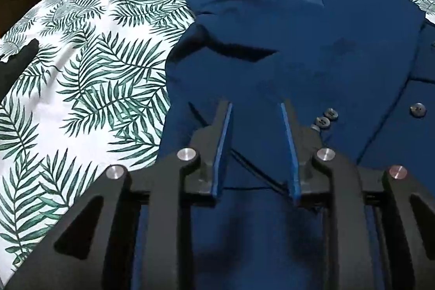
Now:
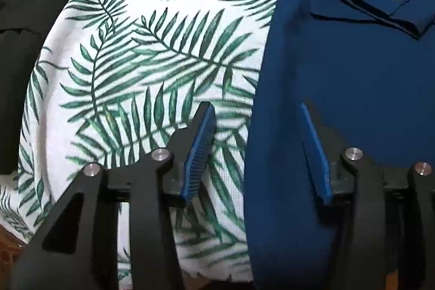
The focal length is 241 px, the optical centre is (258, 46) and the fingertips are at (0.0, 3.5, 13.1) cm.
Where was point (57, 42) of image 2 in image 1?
out of view
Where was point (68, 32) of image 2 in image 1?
out of view
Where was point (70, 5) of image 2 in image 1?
out of view
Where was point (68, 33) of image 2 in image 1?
out of view
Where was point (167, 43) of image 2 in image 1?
[64, 197]
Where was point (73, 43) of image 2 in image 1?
out of view
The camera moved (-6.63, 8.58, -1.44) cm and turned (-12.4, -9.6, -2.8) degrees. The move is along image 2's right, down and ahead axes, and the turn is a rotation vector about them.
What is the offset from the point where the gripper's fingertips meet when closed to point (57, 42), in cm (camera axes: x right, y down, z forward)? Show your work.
In image 1: out of view, so can't triangulate
Depth: about 15.3 cm
Right of the camera: about -17.3 cm
Down from the camera: about -0.3 cm
From the fingertips = (right, down, depth) - fingertips = (-17.3, -0.3, 15.3) - (0.0, 3.5, 13.1) = (-17.3, -3.8, 2.2) cm
Would closing now pinch that exact spot? no
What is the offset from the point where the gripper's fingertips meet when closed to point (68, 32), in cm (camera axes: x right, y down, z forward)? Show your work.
In image 1: out of view, so can't triangulate
Depth: about 16.9 cm
Right of the camera: about -17.3 cm
Down from the camera: about -1.3 cm
From the fingertips = (right, down, depth) - fingertips = (-17.3, -1.3, 16.9) - (0.0, 3.5, 13.1) = (-17.3, -4.8, 3.8) cm
Would closing now pinch that exact spot? no
